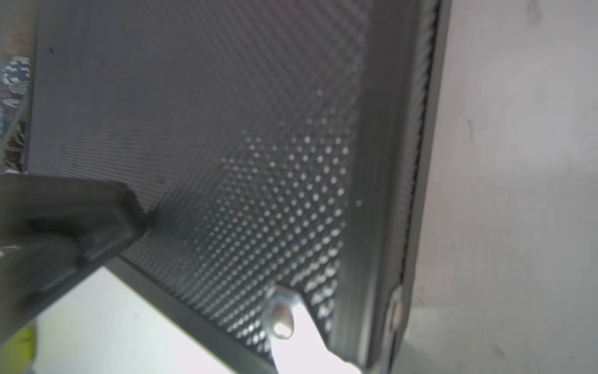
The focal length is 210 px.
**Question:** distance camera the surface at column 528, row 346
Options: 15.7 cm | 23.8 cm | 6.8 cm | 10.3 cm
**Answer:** 6.8 cm

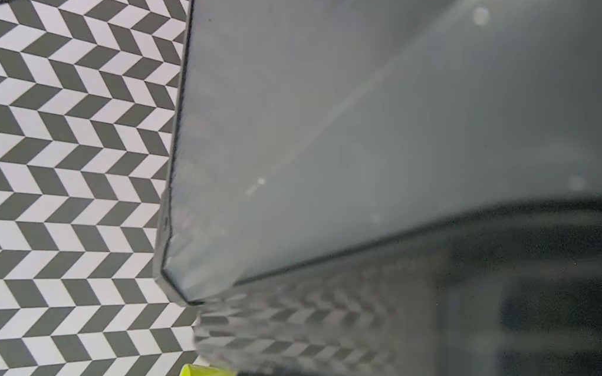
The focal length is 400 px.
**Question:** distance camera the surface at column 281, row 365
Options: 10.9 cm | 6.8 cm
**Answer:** 10.9 cm

